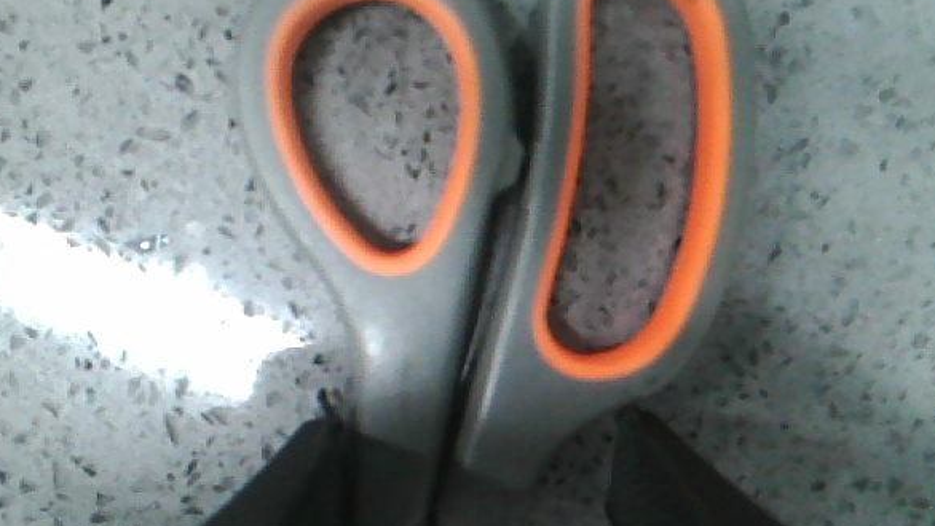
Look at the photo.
To grasp the scissors seen at 407,486, the jaws have to slide left.
